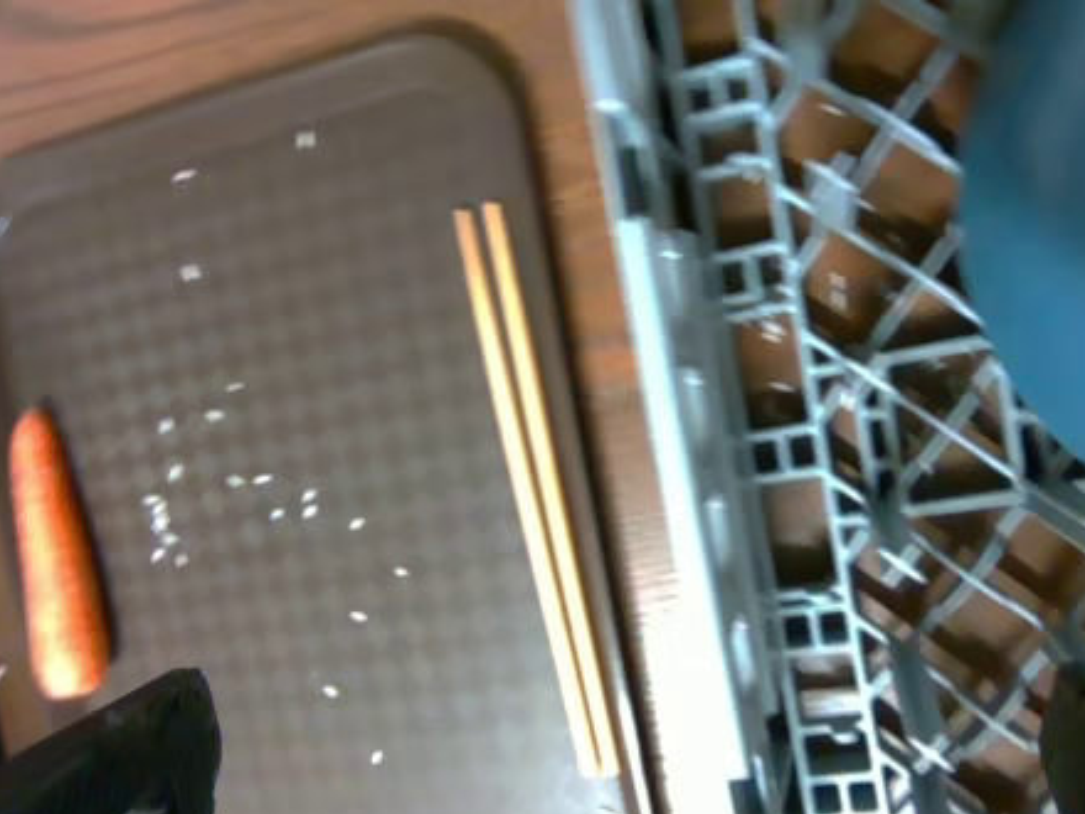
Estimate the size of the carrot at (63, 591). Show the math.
True size: about 13.7 cm
Endpoints: (43, 410), (75, 696)
Size in pixels = sqrt((75 - 43)^2 + (696 - 410)^2) = 288 px
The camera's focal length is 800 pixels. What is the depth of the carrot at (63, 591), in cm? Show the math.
Distance = focal length * true size / size in pixels = 800 * 13.7 / 288 = 38.1 cm
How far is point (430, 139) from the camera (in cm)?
32.6
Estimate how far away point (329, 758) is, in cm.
37.1
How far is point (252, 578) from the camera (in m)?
0.369
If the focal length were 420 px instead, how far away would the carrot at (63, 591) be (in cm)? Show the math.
Distance = focal length * true size / size in pixels = 420 * 13.7 / 288 = 20.0 cm
